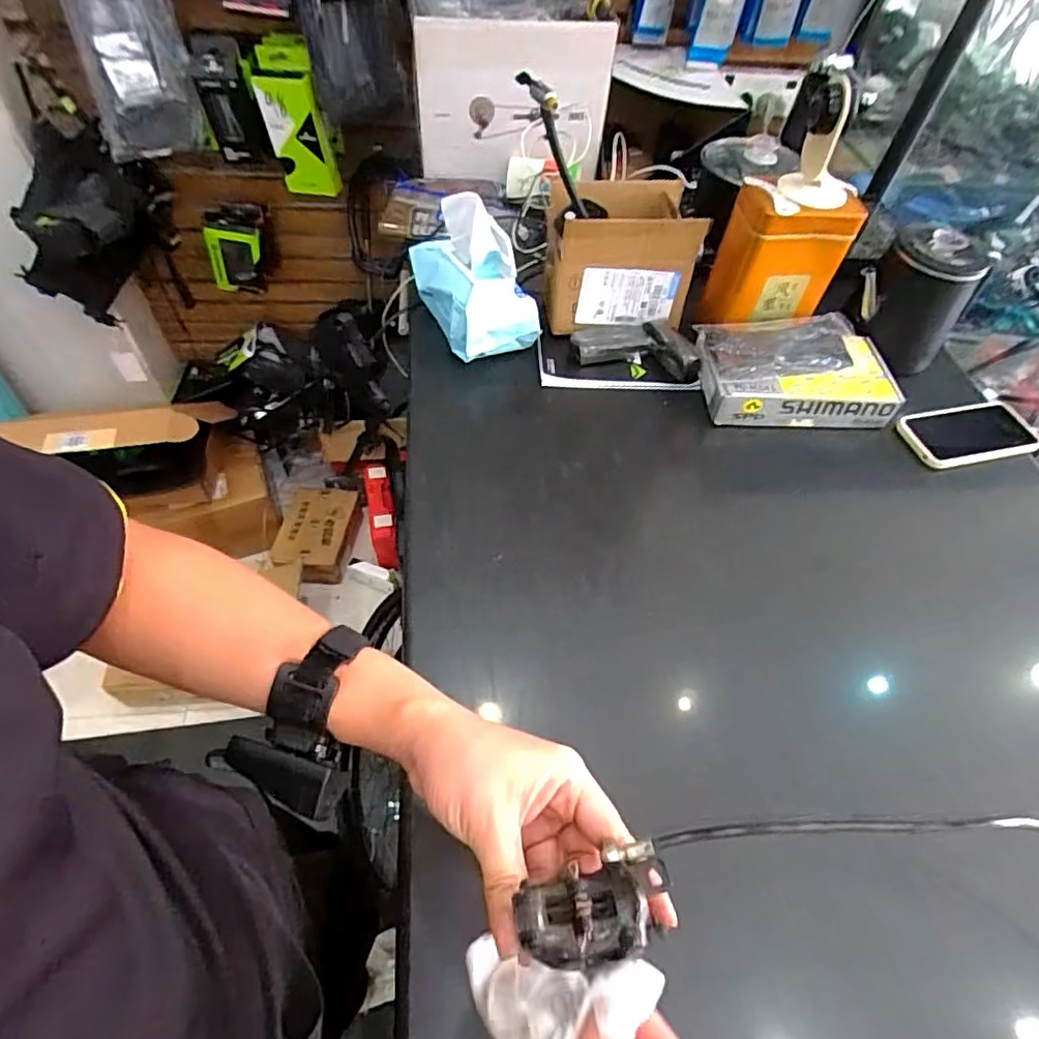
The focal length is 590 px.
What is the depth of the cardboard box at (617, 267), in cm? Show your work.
Endpoints: (546, 249), (702, 249)
Actual size ~ 21.4 cm
Apparent size = 702 - 546 = 156 px
Distance from the camera = focal length * actual size / apparent size = 590 * 21.4 / 156 = 80.9 cm
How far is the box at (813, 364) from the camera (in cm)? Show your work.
Endpoints: (700, 384), (898, 385)
Actual size ~ 25.9 cm
Apparent size = sqrt((898 - 700)**2 + (385 - 384)**2) = 198 px
Distance from the camera = focal length * actual size / apparent size = 590 * 25.9 / 198 = 77.2 cm
